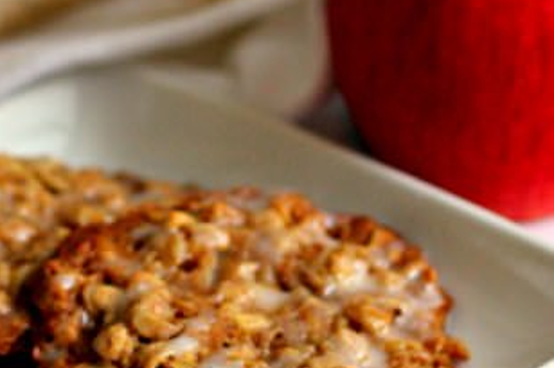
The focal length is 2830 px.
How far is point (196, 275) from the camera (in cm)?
49.6
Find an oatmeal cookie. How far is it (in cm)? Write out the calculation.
Location: (240, 340)
Edges: (35, 350), (455, 340)
Apparent size = √((455 − 35)² + (350 − 340)²) = 420 px
True size ≈ 7.2 cm
Depth = focal length × true size / apparent size = 2830 × 7.2 / 420 = 48.5 cm
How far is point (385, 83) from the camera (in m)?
0.551
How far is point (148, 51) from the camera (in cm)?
59.8
